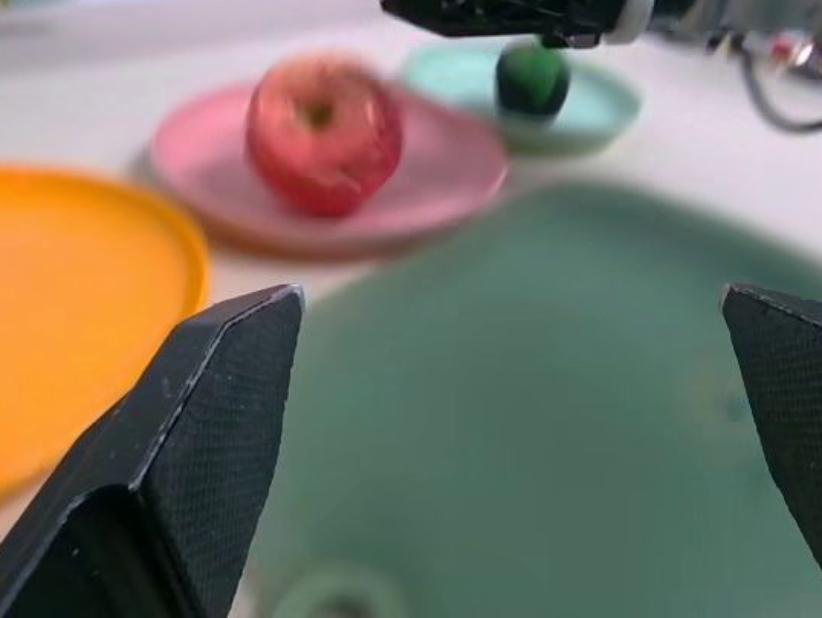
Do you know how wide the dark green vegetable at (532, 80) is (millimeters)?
Somewhere near 54 millimeters.
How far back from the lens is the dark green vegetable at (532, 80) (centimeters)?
It's roughly 43.4 centimeters from the lens.
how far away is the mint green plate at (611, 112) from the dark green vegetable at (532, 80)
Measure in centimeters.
Looks like 9.3 centimeters.
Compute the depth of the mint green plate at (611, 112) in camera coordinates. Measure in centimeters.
The mint green plate at (611, 112) sits about 49.1 centimeters away.
